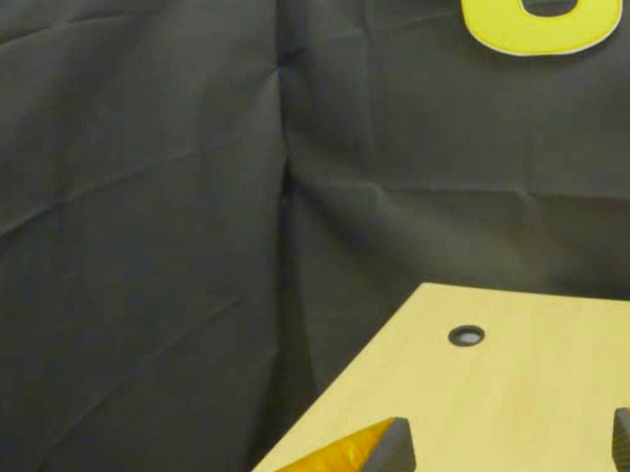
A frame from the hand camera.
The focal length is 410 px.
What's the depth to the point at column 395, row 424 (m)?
0.137 m
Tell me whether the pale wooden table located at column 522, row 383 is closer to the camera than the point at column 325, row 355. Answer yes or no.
yes
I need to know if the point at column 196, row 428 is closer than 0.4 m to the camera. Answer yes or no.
no
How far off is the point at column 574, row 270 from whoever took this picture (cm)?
63.6 cm
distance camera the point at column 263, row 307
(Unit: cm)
96.8 cm
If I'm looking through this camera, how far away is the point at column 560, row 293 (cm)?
67.2 cm
